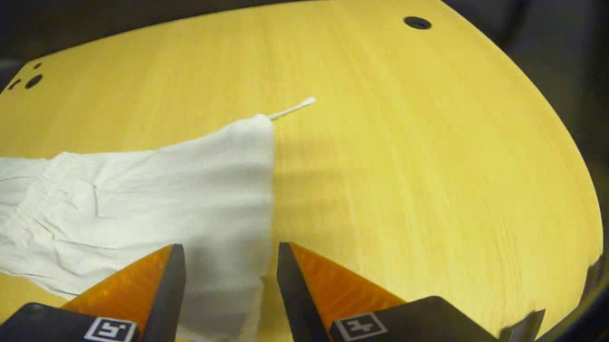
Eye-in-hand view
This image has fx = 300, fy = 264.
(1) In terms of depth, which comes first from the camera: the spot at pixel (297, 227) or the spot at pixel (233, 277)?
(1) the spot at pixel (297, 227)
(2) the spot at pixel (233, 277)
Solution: (2) the spot at pixel (233, 277)
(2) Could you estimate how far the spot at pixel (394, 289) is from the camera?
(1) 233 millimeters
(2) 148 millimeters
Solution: (1) 233 millimeters
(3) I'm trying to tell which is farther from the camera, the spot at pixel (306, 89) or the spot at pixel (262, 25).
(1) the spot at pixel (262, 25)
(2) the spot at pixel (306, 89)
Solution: (1) the spot at pixel (262, 25)
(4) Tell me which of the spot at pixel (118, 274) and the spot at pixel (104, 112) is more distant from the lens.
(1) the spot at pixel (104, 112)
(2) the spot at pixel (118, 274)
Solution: (1) the spot at pixel (104, 112)
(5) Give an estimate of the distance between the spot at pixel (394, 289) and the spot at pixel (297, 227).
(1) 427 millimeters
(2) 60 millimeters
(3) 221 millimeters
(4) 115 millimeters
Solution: (4) 115 millimeters
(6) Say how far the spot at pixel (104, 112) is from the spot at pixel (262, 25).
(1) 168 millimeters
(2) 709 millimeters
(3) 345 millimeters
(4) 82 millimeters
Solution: (3) 345 millimeters
